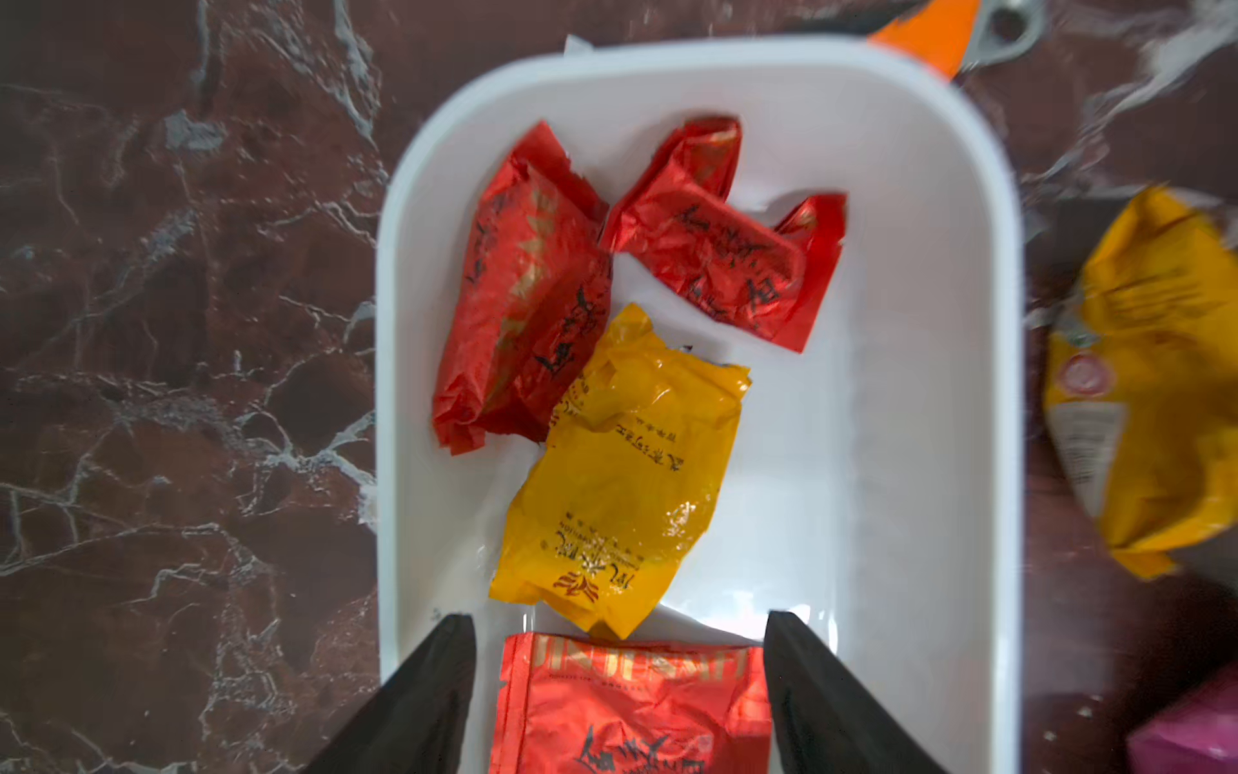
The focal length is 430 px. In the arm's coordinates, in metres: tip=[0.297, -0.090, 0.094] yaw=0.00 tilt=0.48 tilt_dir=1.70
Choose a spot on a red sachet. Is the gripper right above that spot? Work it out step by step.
Red sachet: pixel (535, 288)
Where the gripper would land: (628, 549)
Error right in the picture: about -0.027 m
Error up in the picture: about 0.078 m
Picture right, in the arm's axes = (cos(yaw), sin(yaw)) = (cos(0.00), sin(0.00)) = (1.000, 0.000)
Picture up, in the arm's axes = (-sin(yaw), cos(yaw)) = (0.000, 1.000)
Move = error right * picture right + error up * picture up = -0.027 * (1.000, 0.000) + 0.078 * (0.000, 1.000) = (-0.027, 0.078) m
New position = tip + move = (0.297, -0.090) + (-0.027, 0.078) = (0.270, -0.012) m
Length of the move = sqrt((-0.027)^2 + 0.078^2) = 0.083 m
Lined up (within 0.02 m)? 0.083 >= 0.02, so no
